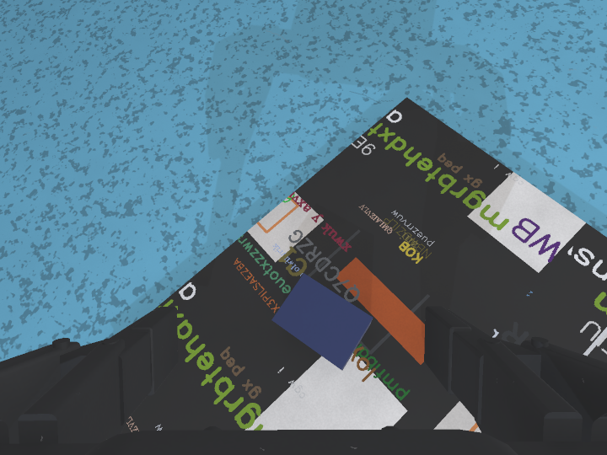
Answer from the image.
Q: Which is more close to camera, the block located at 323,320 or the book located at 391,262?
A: the block
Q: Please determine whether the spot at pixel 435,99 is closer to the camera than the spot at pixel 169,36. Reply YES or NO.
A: YES
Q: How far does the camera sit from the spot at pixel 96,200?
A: 0.230 m
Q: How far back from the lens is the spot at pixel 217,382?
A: 0.168 m
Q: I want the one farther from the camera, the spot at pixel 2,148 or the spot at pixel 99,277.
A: the spot at pixel 2,148
